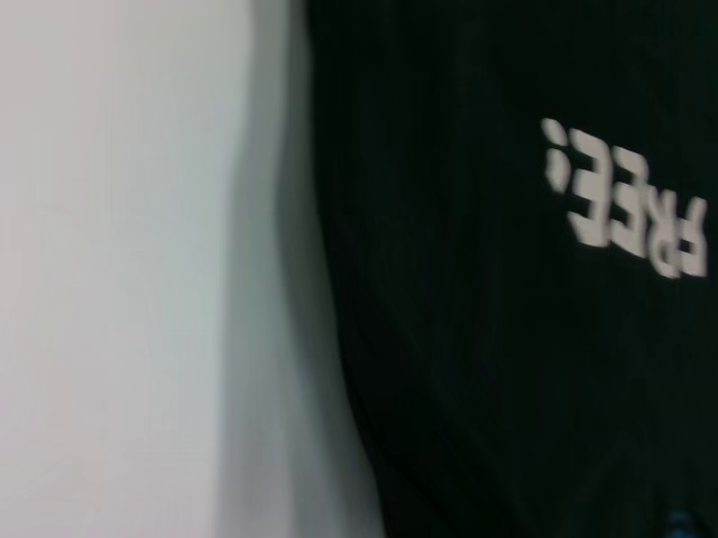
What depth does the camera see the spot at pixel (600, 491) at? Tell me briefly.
The spot at pixel (600, 491) sits 285 millimetres from the camera.

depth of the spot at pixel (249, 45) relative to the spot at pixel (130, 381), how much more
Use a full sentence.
The spot at pixel (249, 45) sits deeper in the scene than the spot at pixel (130, 381), by 45 millimetres.

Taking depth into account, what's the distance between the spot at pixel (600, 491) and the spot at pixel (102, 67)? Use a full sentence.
Between the spot at pixel (600, 491) and the spot at pixel (102, 67), the distance is 245 millimetres.

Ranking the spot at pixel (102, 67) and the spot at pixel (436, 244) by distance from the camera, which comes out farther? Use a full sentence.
Ranking the spot at pixel (102, 67) and the spot at pixel (436, 244) by depth, the farther comes out as the spot at pixel (436, 244).

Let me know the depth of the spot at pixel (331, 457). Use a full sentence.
From the look of it, the spot at pixel (331, 457) is 200 millimetres from the camera.

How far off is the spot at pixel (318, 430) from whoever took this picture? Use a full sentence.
The spot at pixel (318, 430) is at a depth of 199 millimetres.

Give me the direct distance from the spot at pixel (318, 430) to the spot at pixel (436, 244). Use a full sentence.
A straight line from the spot at pixel (318, 430) to the spot at pixel (436, 244) would be 80 millimetres long.

